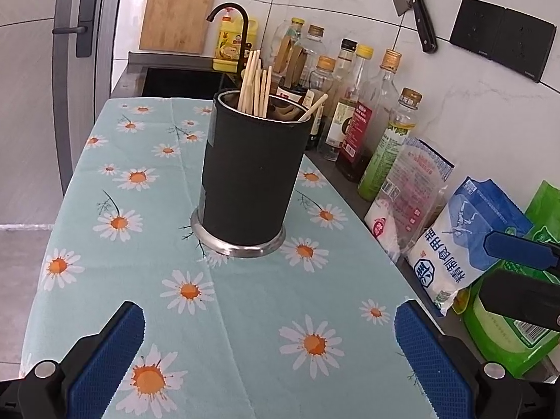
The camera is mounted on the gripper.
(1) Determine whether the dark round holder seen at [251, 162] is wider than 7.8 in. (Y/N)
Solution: N
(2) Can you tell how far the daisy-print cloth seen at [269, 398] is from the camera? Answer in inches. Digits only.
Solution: 9.1
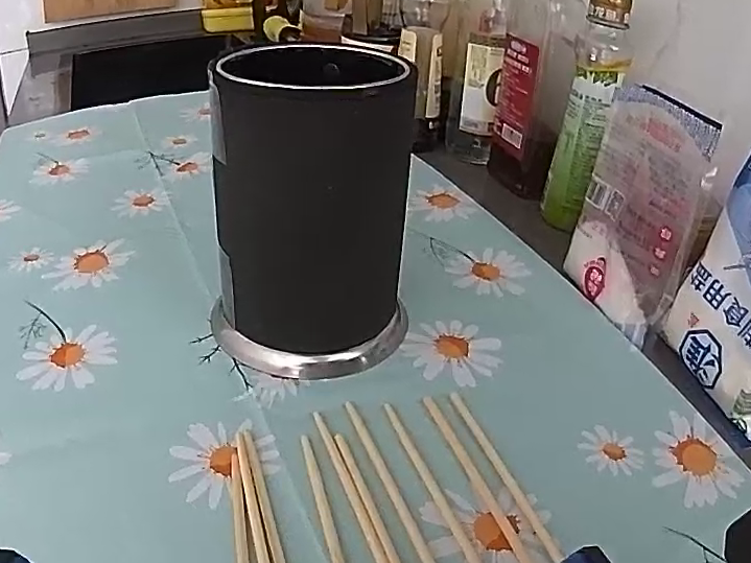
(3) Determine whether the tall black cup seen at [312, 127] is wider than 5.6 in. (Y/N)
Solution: N
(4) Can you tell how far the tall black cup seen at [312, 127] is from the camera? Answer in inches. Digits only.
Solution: 11.0
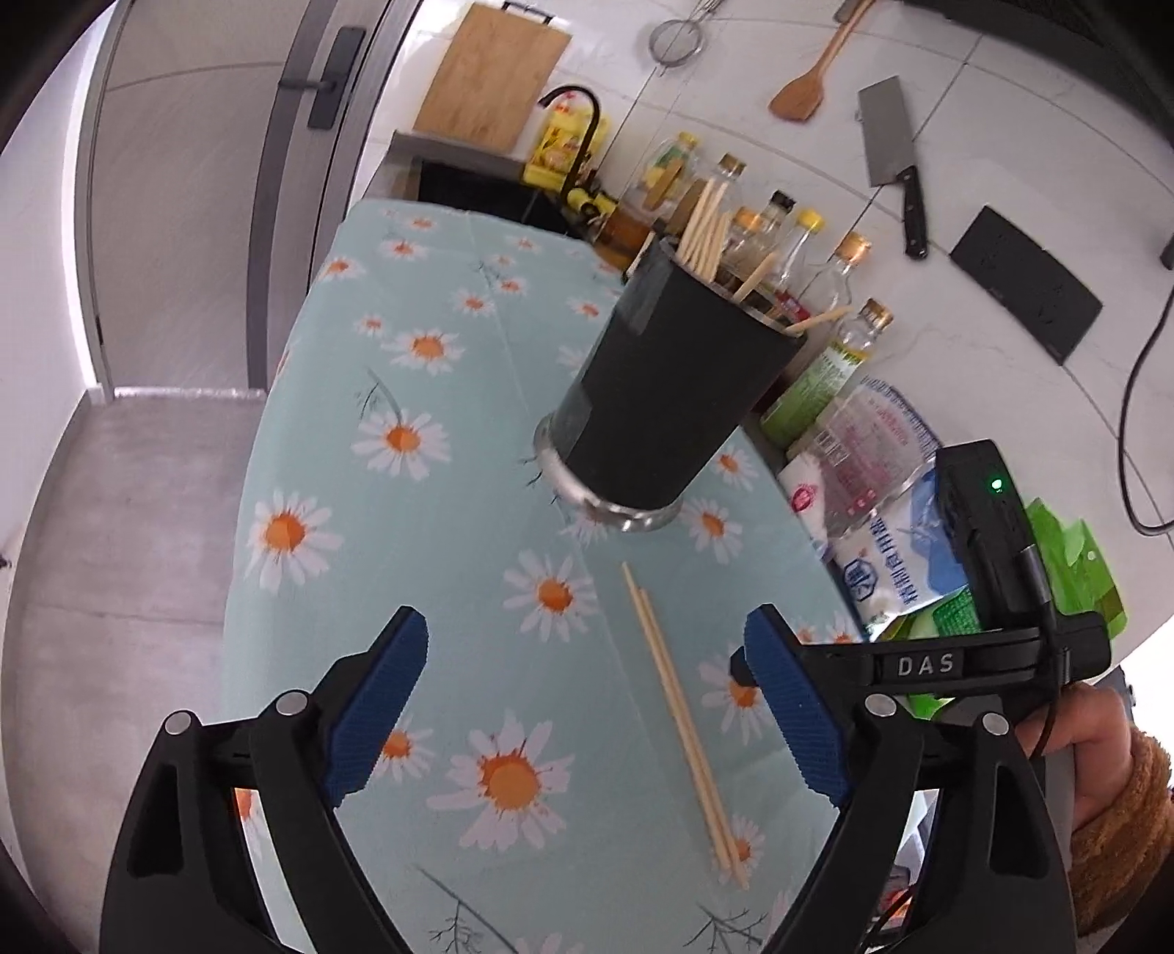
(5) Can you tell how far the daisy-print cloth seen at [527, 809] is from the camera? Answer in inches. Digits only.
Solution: 6.4
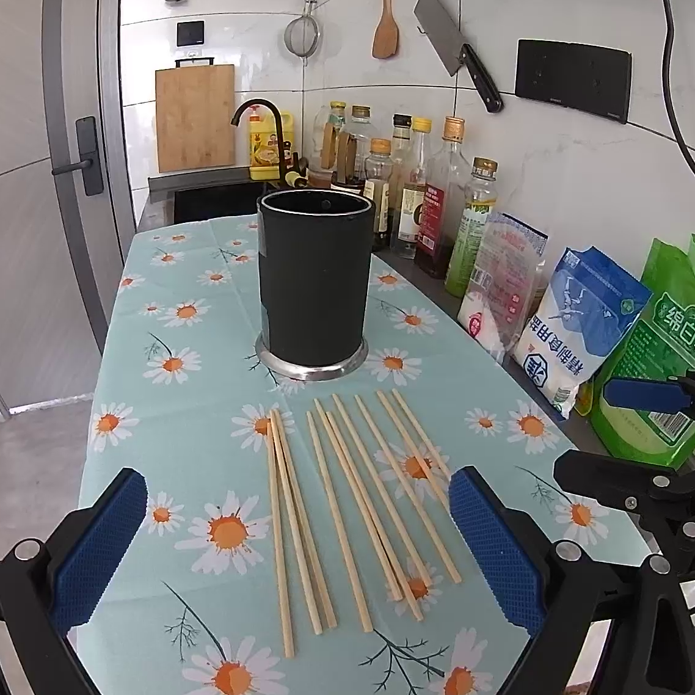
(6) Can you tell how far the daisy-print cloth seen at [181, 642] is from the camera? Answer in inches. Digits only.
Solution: 7.0
